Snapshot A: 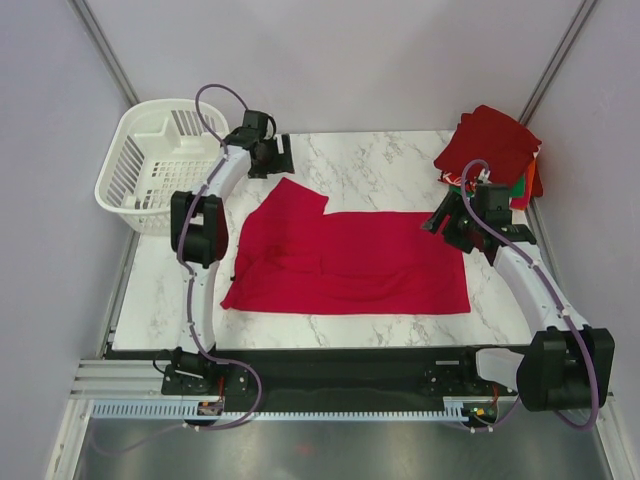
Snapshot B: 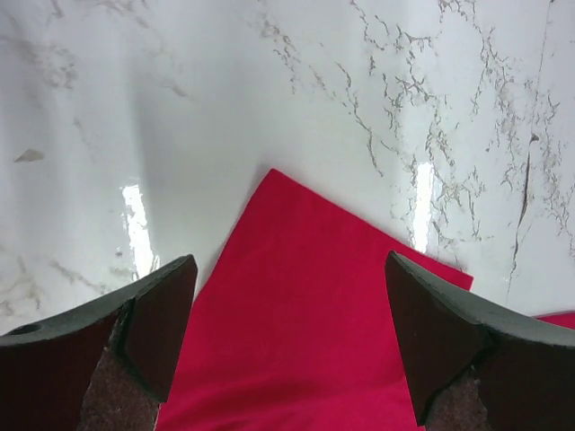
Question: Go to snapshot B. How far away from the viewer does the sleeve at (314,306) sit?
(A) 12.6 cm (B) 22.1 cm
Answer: B

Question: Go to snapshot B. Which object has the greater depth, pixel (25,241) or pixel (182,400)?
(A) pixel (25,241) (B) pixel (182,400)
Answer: B

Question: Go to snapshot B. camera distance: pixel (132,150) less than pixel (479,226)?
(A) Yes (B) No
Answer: A

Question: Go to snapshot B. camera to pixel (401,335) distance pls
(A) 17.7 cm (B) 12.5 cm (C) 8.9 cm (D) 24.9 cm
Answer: B

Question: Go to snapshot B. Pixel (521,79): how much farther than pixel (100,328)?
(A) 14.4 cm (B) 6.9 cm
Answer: A

